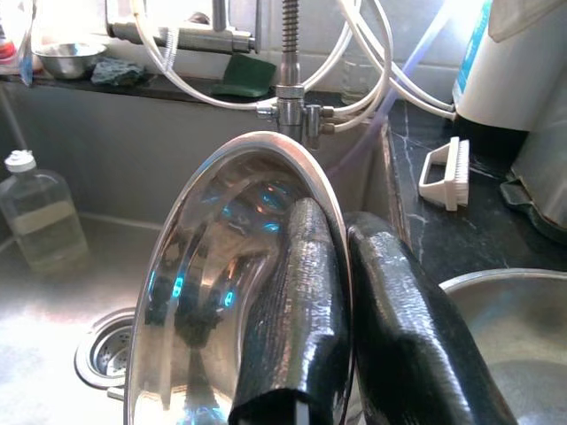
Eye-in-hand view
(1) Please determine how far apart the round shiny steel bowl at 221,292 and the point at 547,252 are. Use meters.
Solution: roughly 0.210 meters
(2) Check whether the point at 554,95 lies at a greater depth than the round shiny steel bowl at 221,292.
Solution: yes
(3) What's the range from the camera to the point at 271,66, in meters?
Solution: 0.453 meters.
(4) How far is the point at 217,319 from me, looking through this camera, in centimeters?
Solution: I'd say 17.1 centimeters.
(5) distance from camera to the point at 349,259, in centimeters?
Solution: 7.7 centimeters or so.
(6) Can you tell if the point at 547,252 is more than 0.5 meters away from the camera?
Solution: no
